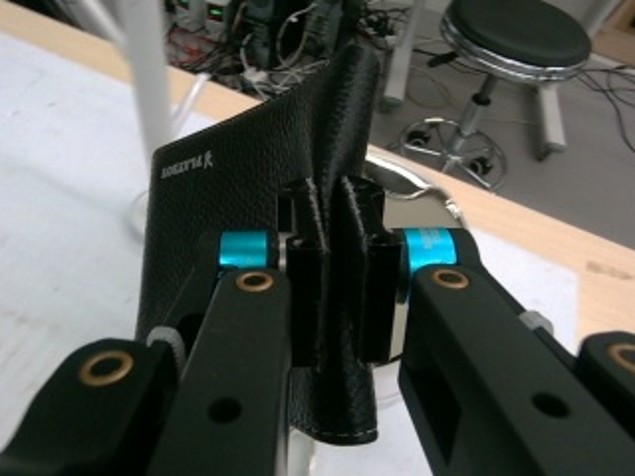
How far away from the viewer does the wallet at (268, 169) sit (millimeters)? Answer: 132
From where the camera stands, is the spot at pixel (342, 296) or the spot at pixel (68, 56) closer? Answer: spot at pixel (342, 296)
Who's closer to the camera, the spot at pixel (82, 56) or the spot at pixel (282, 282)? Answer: spot at pixel (282, 282)
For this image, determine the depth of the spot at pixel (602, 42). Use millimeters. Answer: 2167
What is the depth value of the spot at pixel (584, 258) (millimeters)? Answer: 424
